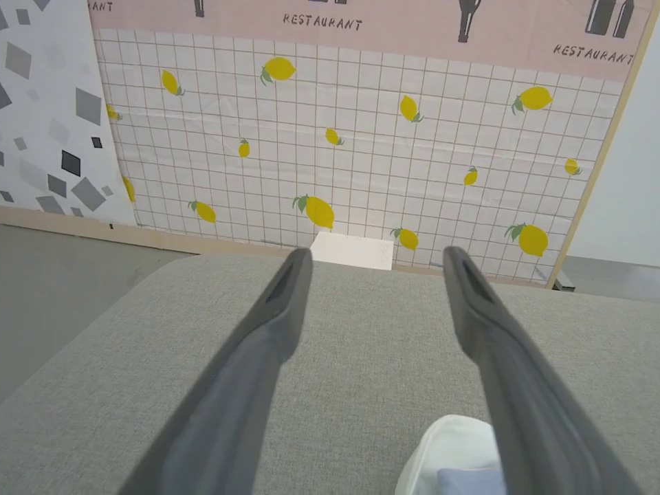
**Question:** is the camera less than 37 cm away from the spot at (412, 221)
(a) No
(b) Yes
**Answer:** a

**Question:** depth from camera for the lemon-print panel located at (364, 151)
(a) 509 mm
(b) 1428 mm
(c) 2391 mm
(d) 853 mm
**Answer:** d

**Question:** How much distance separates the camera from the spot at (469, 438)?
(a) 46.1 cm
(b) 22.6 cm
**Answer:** b

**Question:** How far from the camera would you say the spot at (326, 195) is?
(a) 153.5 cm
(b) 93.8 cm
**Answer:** b

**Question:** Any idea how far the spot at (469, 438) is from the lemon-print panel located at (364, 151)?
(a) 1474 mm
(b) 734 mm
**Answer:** b

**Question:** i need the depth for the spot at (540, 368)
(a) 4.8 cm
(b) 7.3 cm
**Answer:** b

